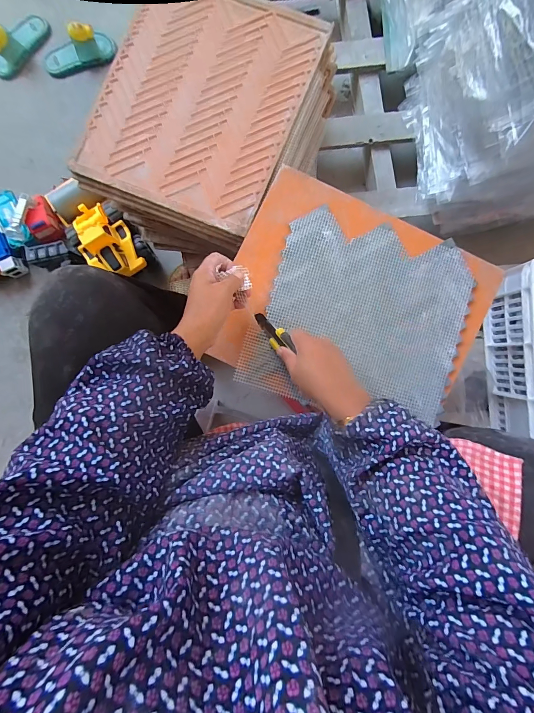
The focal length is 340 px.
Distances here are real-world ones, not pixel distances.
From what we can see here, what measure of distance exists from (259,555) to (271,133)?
0.524 meters

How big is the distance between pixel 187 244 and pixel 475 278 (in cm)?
49.8

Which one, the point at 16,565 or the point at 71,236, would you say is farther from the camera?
the point at 71,236

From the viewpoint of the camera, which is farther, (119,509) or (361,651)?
(119,509)

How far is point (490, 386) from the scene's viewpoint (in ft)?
2.161

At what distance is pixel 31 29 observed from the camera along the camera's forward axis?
0.675m

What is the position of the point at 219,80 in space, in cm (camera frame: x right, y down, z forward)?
(-6.9, -40.6, 47.3)

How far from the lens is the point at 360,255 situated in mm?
464

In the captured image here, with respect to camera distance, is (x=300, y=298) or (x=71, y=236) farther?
(x=71, y=236)

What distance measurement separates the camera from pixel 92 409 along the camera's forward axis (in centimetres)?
28.5

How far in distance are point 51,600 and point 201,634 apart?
0.315 ft

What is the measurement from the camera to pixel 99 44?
2.275ft

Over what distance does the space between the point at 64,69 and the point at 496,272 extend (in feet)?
3.076

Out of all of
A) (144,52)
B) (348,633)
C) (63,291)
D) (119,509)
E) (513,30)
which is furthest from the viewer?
(144,52)

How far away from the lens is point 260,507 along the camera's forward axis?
1.055 ft

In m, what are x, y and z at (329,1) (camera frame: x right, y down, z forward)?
(0.139, -0.788, 0.709)

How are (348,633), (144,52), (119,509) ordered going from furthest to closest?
(144,52)
(119,509)
(348,633)

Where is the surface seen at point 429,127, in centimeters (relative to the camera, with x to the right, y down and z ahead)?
(29.6, -41.6, 59.3)

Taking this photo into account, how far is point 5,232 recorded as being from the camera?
64.3 cm

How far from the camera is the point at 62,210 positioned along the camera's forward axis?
25.92 inches

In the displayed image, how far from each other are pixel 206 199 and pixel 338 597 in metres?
0.489

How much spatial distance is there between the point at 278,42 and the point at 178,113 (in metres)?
0.179

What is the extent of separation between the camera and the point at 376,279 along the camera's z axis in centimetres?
46.8
